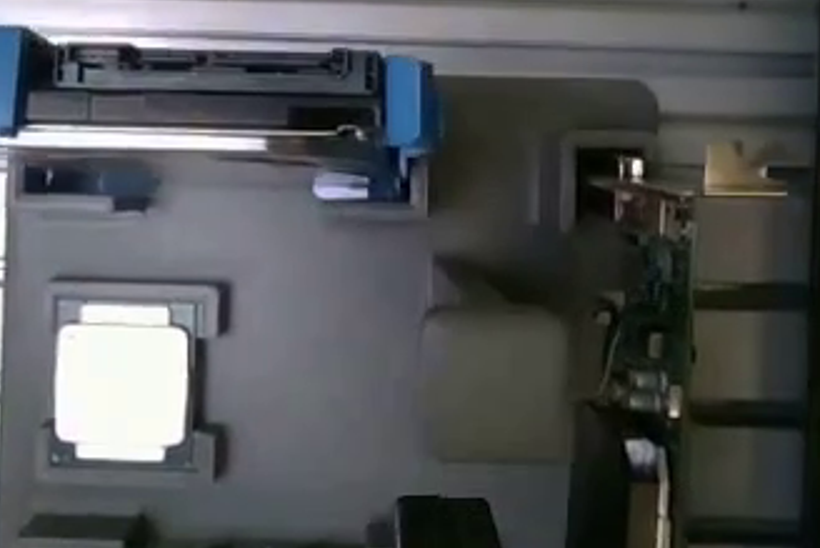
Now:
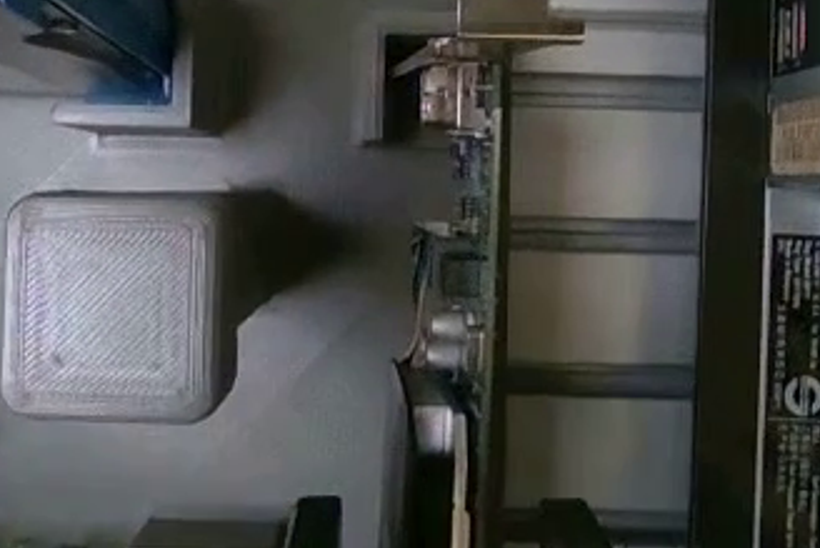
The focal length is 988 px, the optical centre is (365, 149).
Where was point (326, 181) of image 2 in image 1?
[508, 253]
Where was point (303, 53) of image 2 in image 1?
[489, 150]
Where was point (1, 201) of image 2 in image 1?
[249, 270]
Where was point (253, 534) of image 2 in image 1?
hidden
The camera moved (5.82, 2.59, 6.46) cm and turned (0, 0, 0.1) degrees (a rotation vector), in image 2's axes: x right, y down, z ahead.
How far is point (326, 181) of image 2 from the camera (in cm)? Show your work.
Match in image 1: (508, 253)
Lens distortion: small
Without the rotation = (508, 253) rotated by (0, 0, -0.1) degrees = (508, 253)
Disparity in x = 508 - 326 = 182 px
Pixels from centre = 508 - 365 = 143 px
Depth = (focal length * move right - pixels from centre * move ahead) / disparity = (988 * 5.82 - 143 * 6.46) / 182 = (5750.16 - 923.78) / 182 = 4826.38 / 182 = 26.5 cm
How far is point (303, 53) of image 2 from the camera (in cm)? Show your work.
Match in image 1: (489, 150)
Lens distortion: small
Without the rotation = (489, 150) rotated by (0, 0, -0.1) degrees = (489, 150)
Disparity in x = 489 - 303 = 186 px
Pixels from centre = 489 - 365 = 124 px
Depth = (focal length * move right - pixels from centre * move ahead) / disparity = (988 * 5.82 - 124 * 6.46) / 186 = (5750.16 - 801.04) / 186 = 4949.12 / 186 = 26.6 cm
